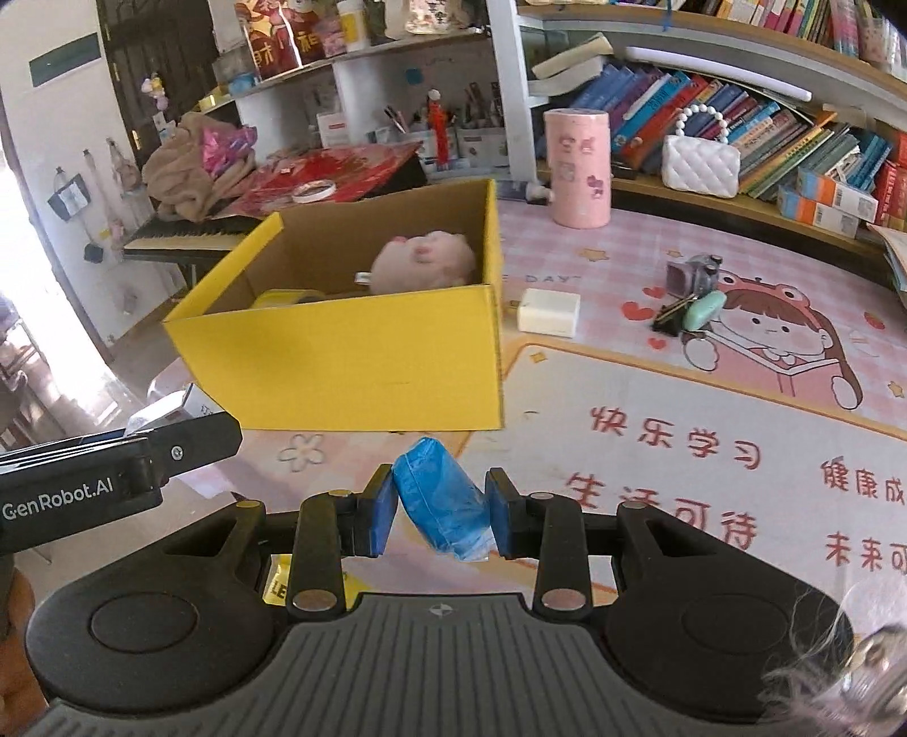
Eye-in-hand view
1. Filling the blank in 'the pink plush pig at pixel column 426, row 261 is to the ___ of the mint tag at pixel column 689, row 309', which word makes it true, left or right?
left
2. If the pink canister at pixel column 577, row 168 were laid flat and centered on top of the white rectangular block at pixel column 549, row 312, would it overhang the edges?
yes
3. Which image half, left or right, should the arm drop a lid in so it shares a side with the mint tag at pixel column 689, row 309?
right
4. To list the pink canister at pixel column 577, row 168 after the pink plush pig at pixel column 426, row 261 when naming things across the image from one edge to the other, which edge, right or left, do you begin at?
left
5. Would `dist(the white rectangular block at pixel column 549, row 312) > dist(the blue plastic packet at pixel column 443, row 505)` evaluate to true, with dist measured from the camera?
yes
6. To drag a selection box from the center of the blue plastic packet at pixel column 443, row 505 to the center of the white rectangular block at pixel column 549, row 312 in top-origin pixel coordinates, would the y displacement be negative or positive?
negative
